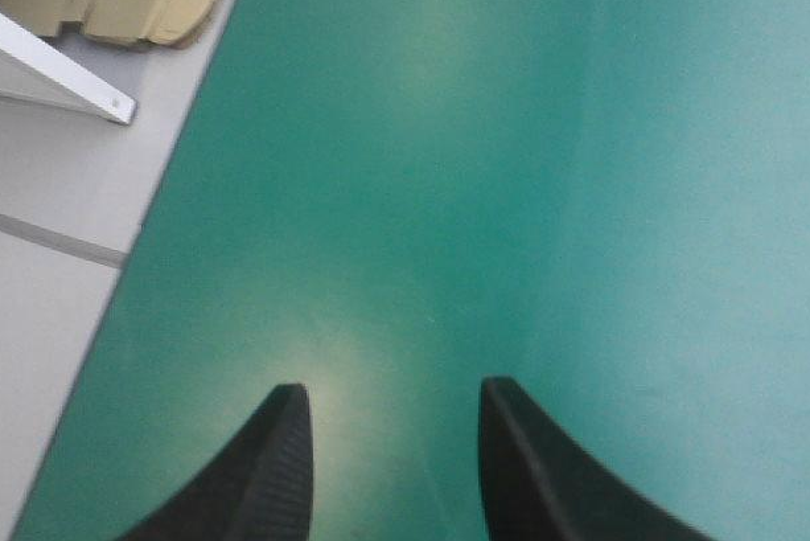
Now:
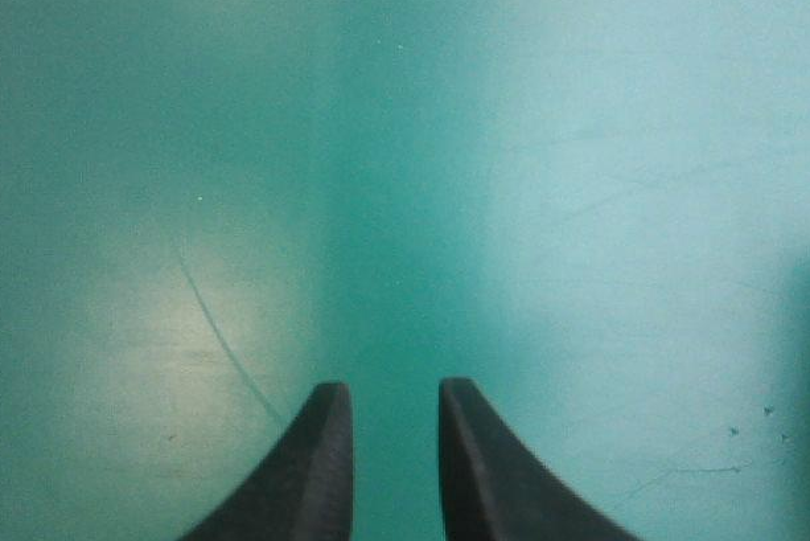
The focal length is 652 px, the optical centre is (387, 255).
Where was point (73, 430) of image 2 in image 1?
hidden
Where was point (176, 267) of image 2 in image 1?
[399, 380]
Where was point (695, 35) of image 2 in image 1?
out of view
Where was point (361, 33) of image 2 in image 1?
[612, 204]
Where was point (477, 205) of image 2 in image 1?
[707, 388]
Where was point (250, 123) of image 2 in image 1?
[492, 265]
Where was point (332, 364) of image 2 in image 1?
hidden
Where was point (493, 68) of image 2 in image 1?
[743, 259]
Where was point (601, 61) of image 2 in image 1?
out of view
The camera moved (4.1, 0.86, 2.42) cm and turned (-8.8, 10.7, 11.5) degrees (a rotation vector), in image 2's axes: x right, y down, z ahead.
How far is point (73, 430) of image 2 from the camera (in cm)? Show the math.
Same point in image 1: hidden, so can't triangulate
Estimated depth ≈ 25.4 cm
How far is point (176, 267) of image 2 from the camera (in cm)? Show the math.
Same point in image 1: (399, 380)
Lens distortion: small
Without the rotation = (399, 380) rotated by (8.8, -10.7, -11.5) degrees = (292, 287)
Disparity in x = 292 - 176 = 116 px
Pixels from centre = 292 - 387 = -95 px
Depth = (focal length · move right - pixels from centre · move ahead) / disparity = (652 · 4.1 - (-95) · 2.42) / 116 = (2673.2 - (-229.9)) / 116 = 2903.1 / 116 = 25.0 cm
